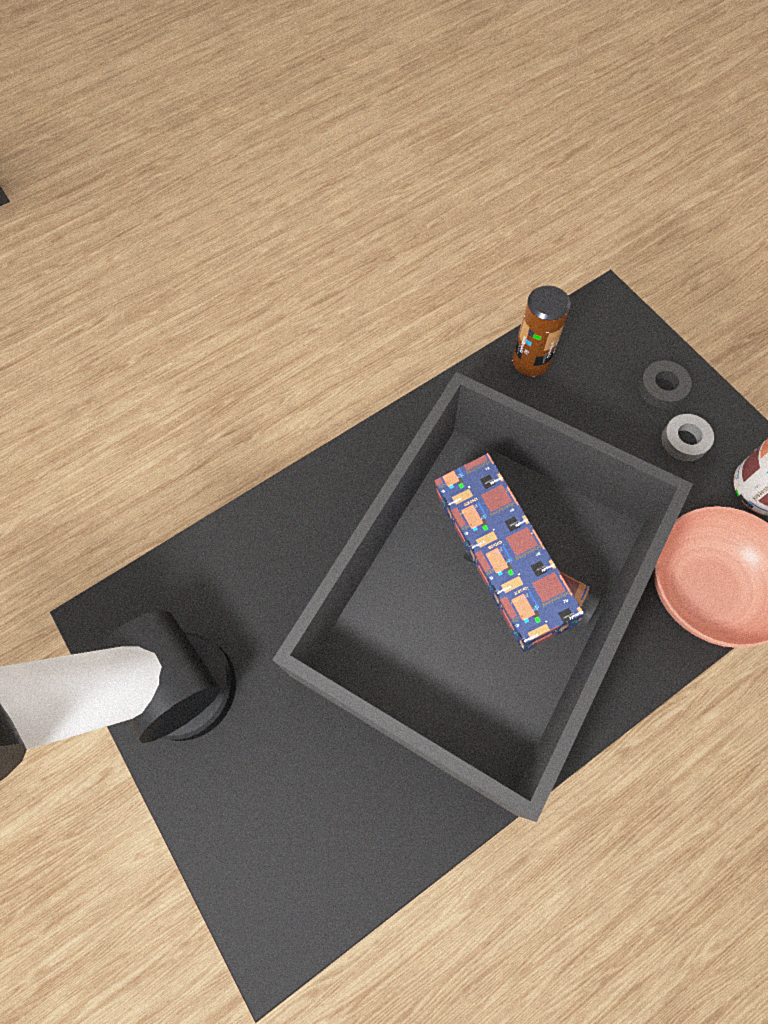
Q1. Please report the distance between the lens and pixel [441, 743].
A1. Pixel [441, 743] appears at a camera distance of 770 mm.

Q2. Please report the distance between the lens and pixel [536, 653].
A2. Pixel [536, 653] appears at a camera distance of 805 mm.

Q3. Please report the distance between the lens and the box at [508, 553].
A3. The box at [508, 553] appears at a camera distance of 725 mm.

